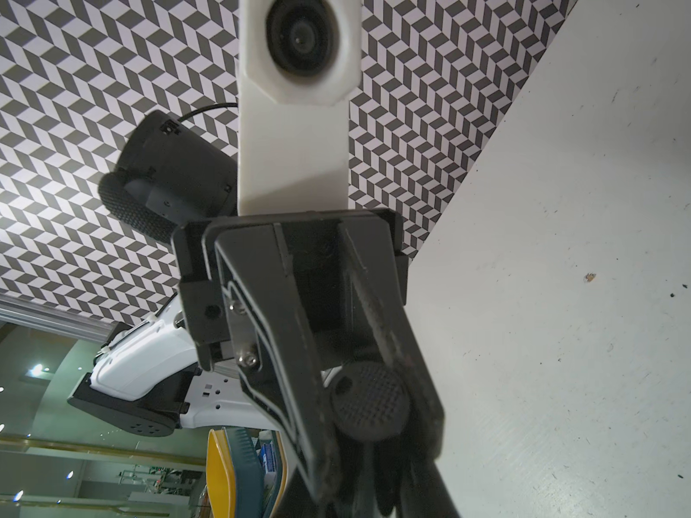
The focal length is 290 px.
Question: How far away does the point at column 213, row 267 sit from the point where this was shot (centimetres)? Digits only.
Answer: 11.4

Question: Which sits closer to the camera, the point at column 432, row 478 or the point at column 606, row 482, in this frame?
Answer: point at column 432, row 478

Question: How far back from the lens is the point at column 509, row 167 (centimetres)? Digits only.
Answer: 47.2

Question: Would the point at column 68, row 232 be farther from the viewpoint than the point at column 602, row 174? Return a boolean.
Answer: True

